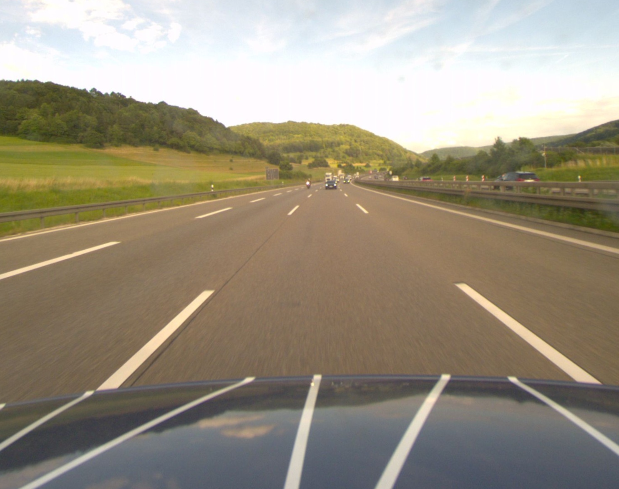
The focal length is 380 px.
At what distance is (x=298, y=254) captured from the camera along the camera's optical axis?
869cm

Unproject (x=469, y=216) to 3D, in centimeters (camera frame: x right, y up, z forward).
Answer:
(614, 109, 1440)

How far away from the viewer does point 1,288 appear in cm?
666

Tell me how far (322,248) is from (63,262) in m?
5.71

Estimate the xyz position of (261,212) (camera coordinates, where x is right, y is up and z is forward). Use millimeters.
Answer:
(-2474, 1727, 19753)

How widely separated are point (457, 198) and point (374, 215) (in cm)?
667

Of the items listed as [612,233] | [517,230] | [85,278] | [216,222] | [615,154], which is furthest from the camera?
[615,154]

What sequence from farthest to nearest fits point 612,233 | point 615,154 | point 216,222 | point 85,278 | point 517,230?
1. point 615,154
2. point 216,222
3. point 517,230
4. point 612,233
5. point 85,278

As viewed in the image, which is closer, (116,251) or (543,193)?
(116,251)

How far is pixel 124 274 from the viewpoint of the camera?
7.32 m

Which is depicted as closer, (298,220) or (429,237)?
(429,237)

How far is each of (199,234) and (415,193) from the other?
2127cm

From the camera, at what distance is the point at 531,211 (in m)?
13.2

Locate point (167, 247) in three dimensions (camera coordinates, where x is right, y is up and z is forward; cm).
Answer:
(-371, -3, 1012)

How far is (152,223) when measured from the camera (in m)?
15.9

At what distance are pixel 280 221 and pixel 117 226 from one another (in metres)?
6.45

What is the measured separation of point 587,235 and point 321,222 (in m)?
8.12

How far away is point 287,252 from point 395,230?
4241 mm

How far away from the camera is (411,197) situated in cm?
2792

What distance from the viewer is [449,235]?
1041 cm

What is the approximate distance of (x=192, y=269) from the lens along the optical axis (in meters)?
7.54

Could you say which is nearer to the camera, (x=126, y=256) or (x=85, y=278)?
(x=85, y=278)

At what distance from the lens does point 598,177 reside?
1470 inches
